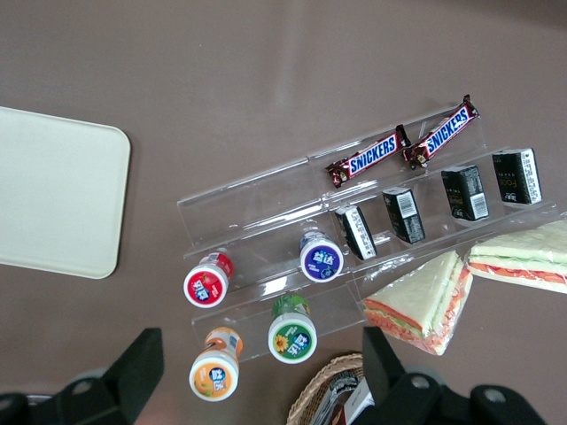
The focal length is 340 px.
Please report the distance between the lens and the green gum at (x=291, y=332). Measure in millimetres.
382 millimetres

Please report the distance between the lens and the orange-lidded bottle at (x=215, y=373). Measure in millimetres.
382 millimetres

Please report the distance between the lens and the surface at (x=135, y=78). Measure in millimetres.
566 millimetres

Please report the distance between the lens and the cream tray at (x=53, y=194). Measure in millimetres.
583 millimetres

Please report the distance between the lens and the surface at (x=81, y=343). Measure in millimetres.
617 millimetres

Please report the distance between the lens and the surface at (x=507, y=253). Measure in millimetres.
413 millimetres

